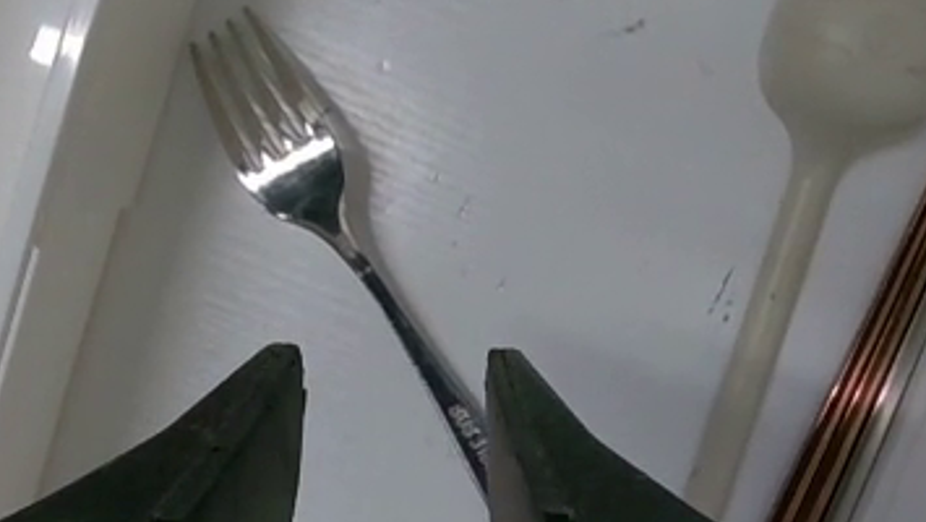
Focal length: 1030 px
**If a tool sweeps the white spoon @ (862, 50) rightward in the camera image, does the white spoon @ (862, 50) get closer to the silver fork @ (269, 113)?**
No

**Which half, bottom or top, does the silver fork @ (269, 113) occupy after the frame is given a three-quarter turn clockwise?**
Bottom

